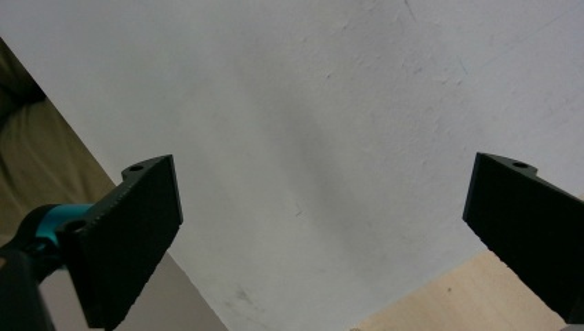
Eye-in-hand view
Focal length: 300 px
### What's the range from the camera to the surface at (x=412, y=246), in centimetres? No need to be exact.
around 22 cm

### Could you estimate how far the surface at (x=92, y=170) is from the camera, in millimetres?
around 333 mm

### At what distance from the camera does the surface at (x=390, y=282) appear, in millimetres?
around 226 mm

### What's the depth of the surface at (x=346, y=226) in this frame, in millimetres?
around 219 mm

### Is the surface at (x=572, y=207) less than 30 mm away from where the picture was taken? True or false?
false

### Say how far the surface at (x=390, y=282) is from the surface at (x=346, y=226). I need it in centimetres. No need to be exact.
around 6 cm

